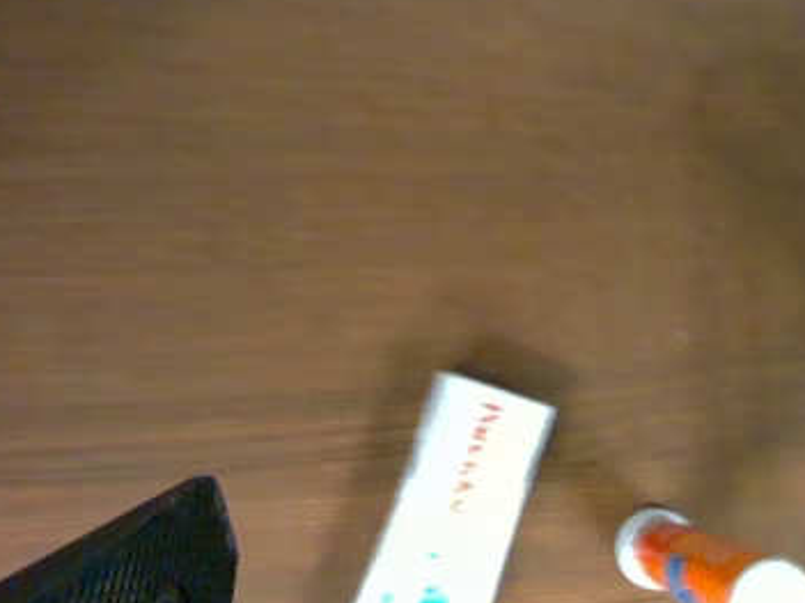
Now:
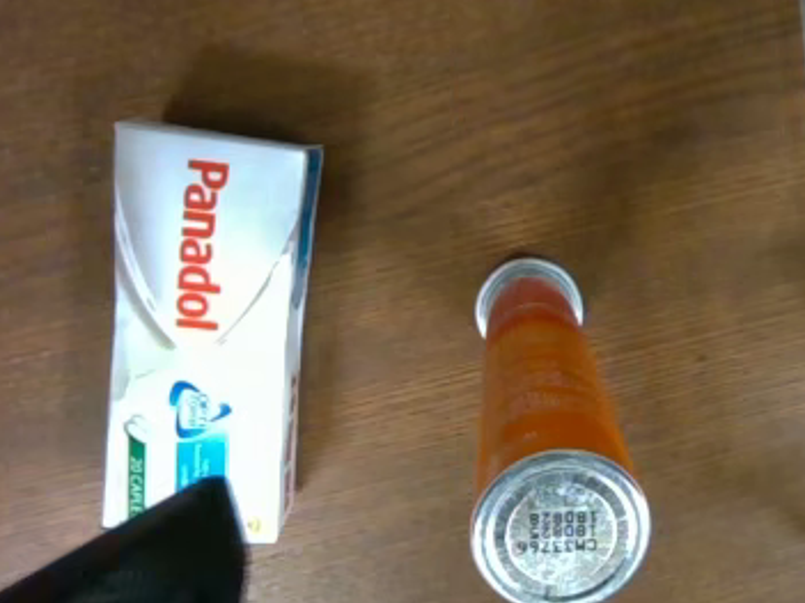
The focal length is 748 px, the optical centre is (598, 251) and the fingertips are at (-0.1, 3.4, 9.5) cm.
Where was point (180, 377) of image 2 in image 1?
[433, 550]
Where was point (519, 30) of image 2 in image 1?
[675, 358]
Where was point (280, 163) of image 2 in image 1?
[533, 413]
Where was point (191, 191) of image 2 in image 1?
[478, 420]
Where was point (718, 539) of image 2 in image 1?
out of view
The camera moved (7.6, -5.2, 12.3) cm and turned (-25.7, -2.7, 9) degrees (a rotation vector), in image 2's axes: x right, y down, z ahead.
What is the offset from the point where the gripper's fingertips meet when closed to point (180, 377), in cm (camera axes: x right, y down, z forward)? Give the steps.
In image 1: (433, 550)
Lens distortion: small
With the camera's turn undone = (433, 550) rotated by (25.7, 2.7, -9) degrees = (500, 217)
Disparity in x = 500 - 180 = 320 px
Pixels from centre = 500 - 598 = -98 px
Depth = (focal length * move right - pixels from centre * move ahead) / disparity = (748 * 7.6 - (-98) * 12.3) / 320 = (5684.8 - (-1205.4)) / 320 = 6890.2 / 320 = 21.5 cm
Right of the camera ≈ -12.2 cm
Down from the camera ≈ 3.7 cm
From the fingertips = (right, down, depth) - fingertips = (-12.2, 3.7, 21.5) - (-0.1, 3.4, 9.5) = (-12.1, 0.3, 12.0) cm
Is that point where the fingertips would close? no
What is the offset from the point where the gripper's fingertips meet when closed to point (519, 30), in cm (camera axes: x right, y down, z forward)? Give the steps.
In image 1: (675, 358)
Lens distortion: small
With the camera's turn undone = (675, 358) rotated by (25.7, 2.7, -9) degrees = (704, -2)
Disparity in x = 704 - 519 = 185 px
Pixels from centre = 704 - 598 = 106 px
Depth = (focal length * move right - pixels from centre * move ahead) / disparity = (748 * 7.6 - 106 * 12.3) / 185 = (5684.8 - 1303.8) / 185 = 4381 / 185 = 23.7 cm
Right of the camera = (x - centre x) * depth / focal length = (519 - 598) * 23.7 / 748 = -2.5 cm
Down from the camera = (y - centre y) * depth / focal length = (30 - 251) * 23.7 / 748 = -7.0 cm
From the fingertips = (right, down, depth) - fingertips = (-2.5, -7.0, 23.7) - (-0.1, 3.4, 9.5) = (-2.4, -10.4, 14.2) cm
Is that point where the fingertips would close? no
